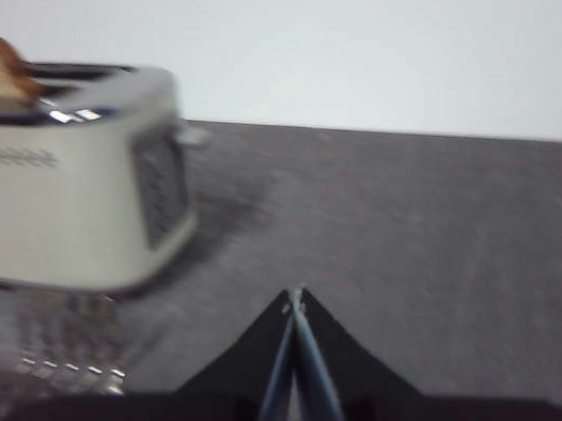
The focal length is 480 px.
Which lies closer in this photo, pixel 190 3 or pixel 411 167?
pixel 411 167

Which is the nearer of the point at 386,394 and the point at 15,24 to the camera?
the point at 386,394

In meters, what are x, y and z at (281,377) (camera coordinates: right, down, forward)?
(0.000, 0.035, 0.100)

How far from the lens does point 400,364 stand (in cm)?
36.0

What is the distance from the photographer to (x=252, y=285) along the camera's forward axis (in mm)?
451

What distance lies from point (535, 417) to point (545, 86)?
2.417 feet

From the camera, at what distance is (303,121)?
2.626ft

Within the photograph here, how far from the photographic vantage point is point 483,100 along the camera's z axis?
707 millimetres

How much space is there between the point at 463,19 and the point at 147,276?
54.3 cm

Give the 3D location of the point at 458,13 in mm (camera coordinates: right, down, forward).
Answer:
(245, -272, 660)

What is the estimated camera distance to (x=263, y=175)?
655 millimetres

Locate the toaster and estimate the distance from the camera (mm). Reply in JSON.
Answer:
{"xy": [63, 195], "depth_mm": 372}

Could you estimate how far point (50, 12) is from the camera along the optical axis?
81.9 centimetres

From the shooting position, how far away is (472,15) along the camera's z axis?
0.657m

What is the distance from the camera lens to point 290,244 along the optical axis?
19.99 inches

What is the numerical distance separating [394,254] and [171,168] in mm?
233

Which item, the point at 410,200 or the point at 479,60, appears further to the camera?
the point at 479,60

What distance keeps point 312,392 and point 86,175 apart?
1.028 feet
